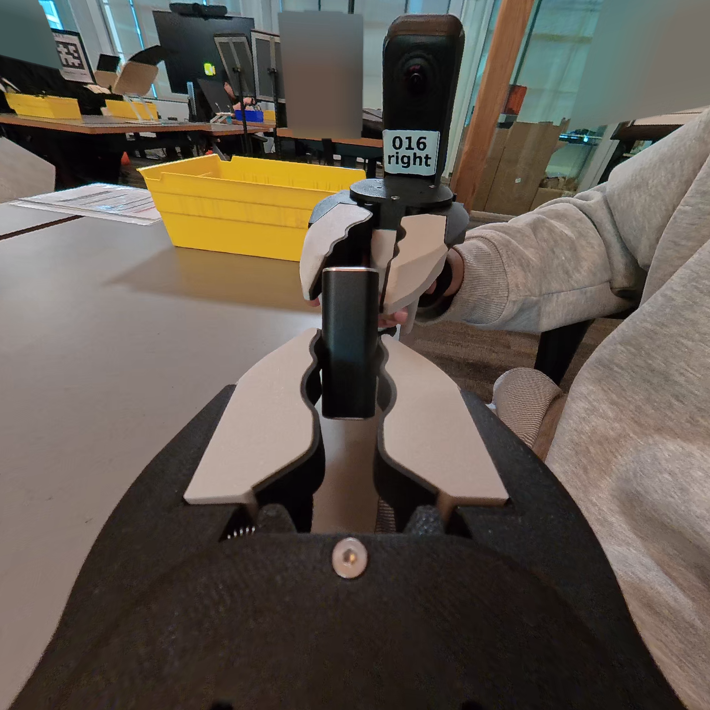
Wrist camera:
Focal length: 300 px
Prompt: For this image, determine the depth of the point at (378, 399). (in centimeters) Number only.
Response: 10.6

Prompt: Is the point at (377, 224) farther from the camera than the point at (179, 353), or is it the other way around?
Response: point at (179, 353)

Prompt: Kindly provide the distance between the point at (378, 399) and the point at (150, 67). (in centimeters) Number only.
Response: 301.6

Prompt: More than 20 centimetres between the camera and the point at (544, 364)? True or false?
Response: True

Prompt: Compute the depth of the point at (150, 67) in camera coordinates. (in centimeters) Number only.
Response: 198.1

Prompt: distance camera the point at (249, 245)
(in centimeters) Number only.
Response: 44.0

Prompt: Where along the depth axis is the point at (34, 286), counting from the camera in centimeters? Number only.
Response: 33.8

